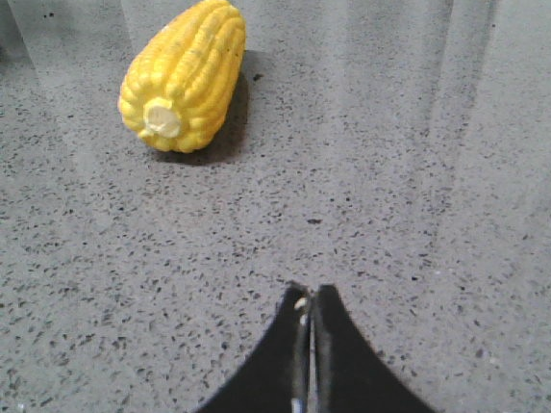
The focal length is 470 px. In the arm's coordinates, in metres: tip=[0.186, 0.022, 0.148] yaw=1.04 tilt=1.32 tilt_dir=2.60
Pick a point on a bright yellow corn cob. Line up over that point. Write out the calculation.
Bright yellow corn cob: pixel (185, 74)
Spot straight below the gripper: (313, 410)
Offset right in the image ≈ -0.057 m
Offset up in the image ≈ 0.134 m
Image right, in the arm's axes = (cos(yaw), sin(yaw)) = (cos(1.04), sin(1.04)) = (0.506, 0.862)
Image up, in the arm's axes = (-sin(yaw), cos(yaw)) = (-0.862, 0.506)
Move = offset right * image right + offset up * image up = -0.057 * (0.506, 0.862) + 0.134 * (-0.862, 0.506) = (-0.144, 0.019) m
Goal = tip + move = (0.186, 0.022) + (-0.144, 0.019) = (0.042, 0.041) m
Distance to move = sqrt((-0.144)^2 + 0.019^2) = 0.145 m
Lined up to begin with (within 0.02 m)? 0.145 >= 0.02, so no
